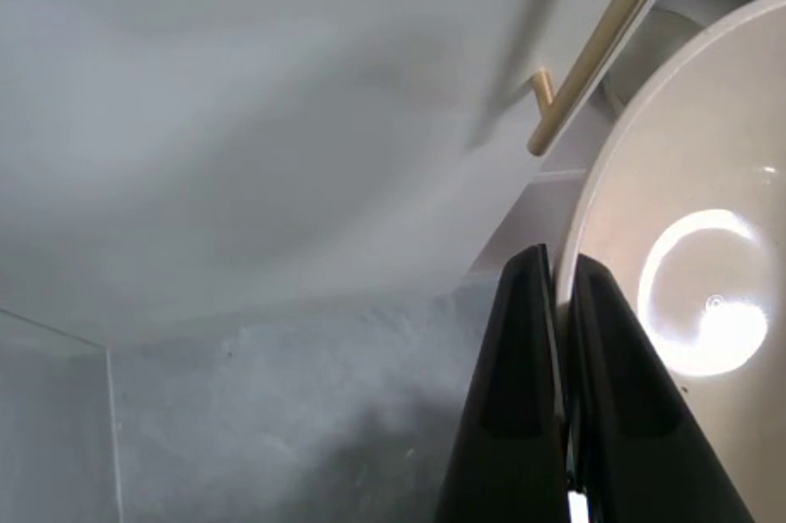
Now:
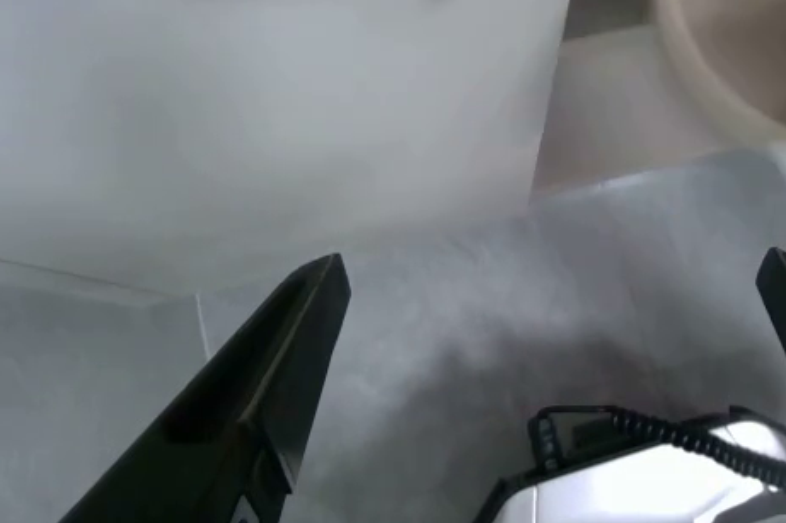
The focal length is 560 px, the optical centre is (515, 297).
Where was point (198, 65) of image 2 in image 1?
[291, 179]
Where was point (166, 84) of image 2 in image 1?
[260, 189]
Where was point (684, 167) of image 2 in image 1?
hidden
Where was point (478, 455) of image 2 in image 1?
[387, 515]
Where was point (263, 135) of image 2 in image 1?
[297, 225]
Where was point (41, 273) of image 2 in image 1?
[6, 320]
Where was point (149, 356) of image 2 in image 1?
[61, 410]
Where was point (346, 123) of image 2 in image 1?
[362, 222]
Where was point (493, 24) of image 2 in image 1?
[494, 171]
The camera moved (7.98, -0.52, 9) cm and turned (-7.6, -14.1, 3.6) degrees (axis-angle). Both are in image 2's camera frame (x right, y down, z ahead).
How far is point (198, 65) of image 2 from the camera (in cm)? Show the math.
In image 1: (291, 179)
Lens distortion: small
Without the rotation = (291, 179) rotated by (7.6, 14.1, -3.6) degrees = (426, 119)
Parallax in x = 426 - 198 = 228 px
Pixels from centre = 426 - 515 = -89 px
Depth = (focal length * move right - pixels from centre * move ahead) / parallax = (560 * 7.98 - (-89) * 9) / 228 = (4468.8 - (-801)) / 228 = 5269.8 / 228 = 23.1 cm
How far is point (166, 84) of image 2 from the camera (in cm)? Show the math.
In image 1: (260, 189)
Lens distortion: small
Without the rotation = (260, 189) rotated by (7.6, 14.1, -3.6) degrees = (399, 132)
Parallax in x = 399 - 166 = 233 px
Pixels from centre = 399 - 515 = -116 px
Depth = (focal length * move right - pixels from centre * move ahead) / parallax = (560 * 7.98 - (-116) * 9) / 233 = (4468.8 - (-1044)) / 233 = 5512.8 / 233 = 23.7 cm
